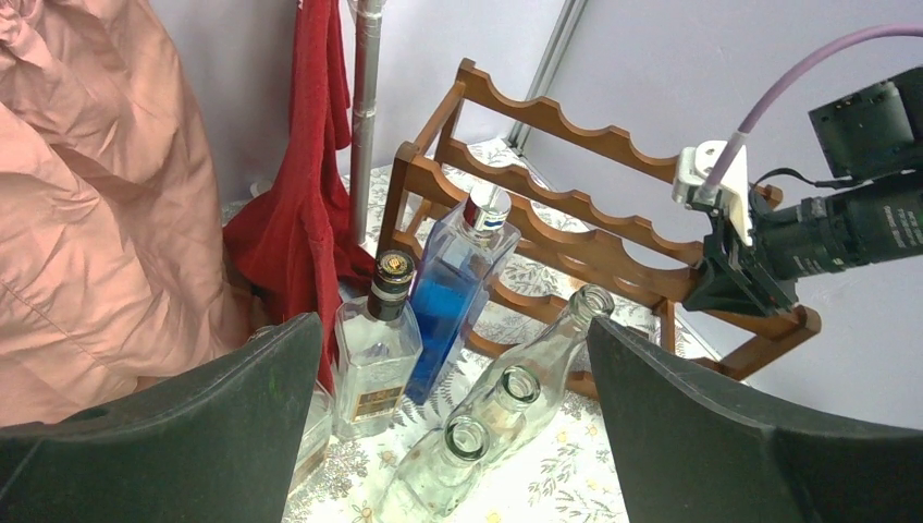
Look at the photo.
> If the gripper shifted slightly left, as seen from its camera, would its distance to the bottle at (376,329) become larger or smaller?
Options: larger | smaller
smaller
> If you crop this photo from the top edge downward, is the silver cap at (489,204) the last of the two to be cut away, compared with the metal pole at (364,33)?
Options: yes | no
yes
